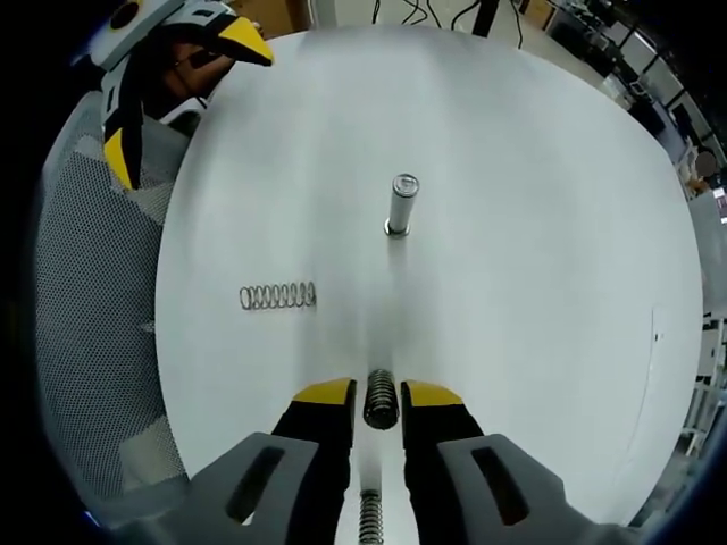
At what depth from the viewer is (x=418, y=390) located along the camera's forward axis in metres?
0.097

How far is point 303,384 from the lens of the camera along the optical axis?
0.144 m

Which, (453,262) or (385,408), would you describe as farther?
(453,262)

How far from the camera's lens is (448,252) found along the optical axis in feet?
0.515

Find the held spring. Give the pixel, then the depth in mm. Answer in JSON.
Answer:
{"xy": [381, 400], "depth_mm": 102}

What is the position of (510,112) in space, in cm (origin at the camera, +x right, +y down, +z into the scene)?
(14.7, -17.5, 18.0)

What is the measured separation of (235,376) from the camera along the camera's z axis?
0.145 metres

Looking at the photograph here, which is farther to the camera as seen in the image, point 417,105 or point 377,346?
point 417,105

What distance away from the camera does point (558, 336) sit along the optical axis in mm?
146

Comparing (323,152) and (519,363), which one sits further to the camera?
(323,152)

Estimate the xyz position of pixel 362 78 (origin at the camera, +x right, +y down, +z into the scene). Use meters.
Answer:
(-0.010, -0.205, 0.187)

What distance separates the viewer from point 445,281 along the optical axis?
0.154 meters

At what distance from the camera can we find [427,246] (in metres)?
0.158

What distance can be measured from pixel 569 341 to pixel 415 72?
30.5cm

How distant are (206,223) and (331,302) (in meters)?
0.130

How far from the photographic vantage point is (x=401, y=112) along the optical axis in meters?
0.177

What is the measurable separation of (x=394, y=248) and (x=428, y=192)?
0.050 metres

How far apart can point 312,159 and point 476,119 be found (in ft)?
0.512
